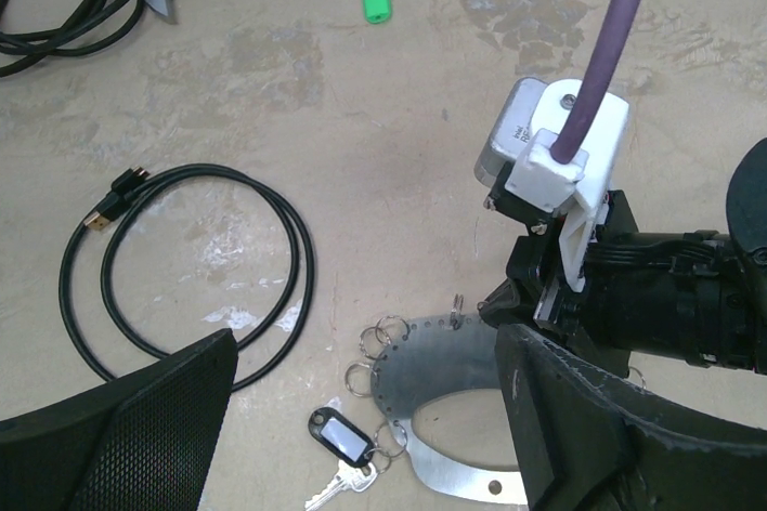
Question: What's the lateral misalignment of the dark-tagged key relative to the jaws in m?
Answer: 0.027 left

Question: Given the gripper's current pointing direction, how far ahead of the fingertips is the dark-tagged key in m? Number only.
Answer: 0.032

